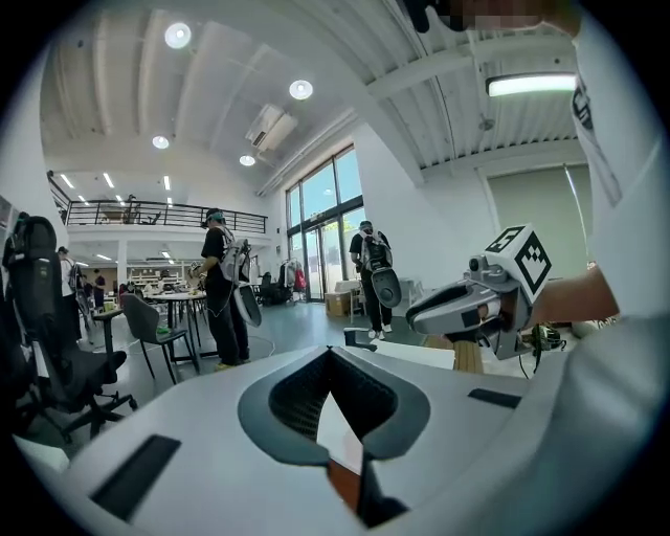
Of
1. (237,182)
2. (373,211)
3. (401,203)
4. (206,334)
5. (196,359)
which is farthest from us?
(237,182)

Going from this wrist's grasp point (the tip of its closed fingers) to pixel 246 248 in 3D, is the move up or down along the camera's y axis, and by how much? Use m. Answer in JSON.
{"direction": "up", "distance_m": 0.253}

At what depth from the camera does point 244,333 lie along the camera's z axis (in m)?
1.441

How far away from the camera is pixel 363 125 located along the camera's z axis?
3085mm

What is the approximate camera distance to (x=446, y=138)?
5.097 feet

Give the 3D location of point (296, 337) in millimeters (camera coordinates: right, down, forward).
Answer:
(-517, 997, 2145)

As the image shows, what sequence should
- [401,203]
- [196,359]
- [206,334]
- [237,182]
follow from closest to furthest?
[196,359] → [206,334] → [401,203] → [237,182]

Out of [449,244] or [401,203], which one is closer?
[449,244]

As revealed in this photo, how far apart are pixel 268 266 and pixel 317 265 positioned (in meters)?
2.531

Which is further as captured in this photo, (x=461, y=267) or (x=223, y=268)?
(x=461, y=267)

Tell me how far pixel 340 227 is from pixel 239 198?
4.381 m

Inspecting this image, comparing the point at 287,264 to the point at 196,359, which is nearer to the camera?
the point at 196,359

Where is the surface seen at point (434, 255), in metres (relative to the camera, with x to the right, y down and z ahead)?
(1.747, -0.220, 2.417)

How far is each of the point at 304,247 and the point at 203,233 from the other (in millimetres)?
3423

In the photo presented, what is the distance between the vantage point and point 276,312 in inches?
153.34

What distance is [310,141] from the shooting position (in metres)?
3.767

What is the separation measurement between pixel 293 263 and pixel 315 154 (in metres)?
3.466

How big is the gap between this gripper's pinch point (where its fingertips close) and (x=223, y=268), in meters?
1.491

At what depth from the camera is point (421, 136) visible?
160.3 cm

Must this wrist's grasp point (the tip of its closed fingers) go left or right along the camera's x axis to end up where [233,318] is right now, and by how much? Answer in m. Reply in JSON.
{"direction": "left", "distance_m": 0.979}

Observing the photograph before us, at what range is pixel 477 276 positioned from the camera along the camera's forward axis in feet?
0.560

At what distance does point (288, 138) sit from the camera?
4.131m

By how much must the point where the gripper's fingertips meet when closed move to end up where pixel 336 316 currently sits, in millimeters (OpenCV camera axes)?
(72, 925, 3023)

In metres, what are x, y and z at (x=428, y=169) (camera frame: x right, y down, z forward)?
(1.741, -1.813, 2.323)

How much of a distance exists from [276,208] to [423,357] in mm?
6272

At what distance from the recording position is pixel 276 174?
484.0 cm

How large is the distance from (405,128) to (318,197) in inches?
135.65
